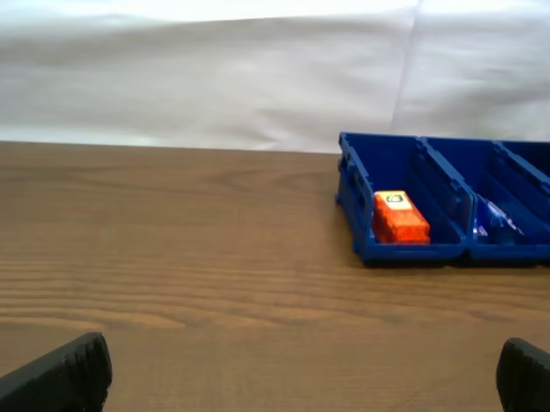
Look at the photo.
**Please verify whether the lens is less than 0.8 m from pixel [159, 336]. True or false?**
true

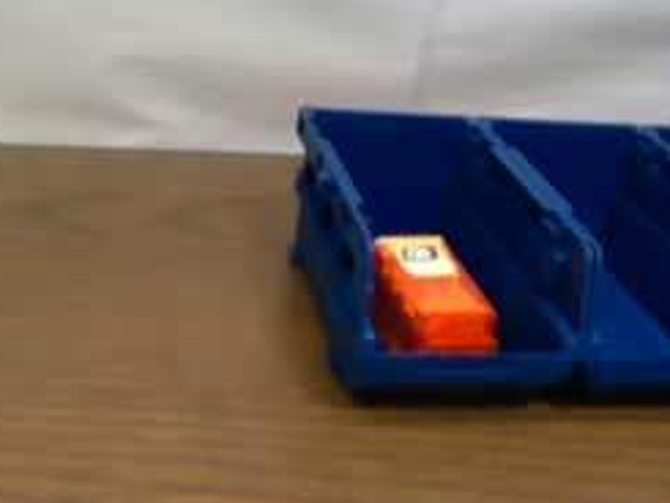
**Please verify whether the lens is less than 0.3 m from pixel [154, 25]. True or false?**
false

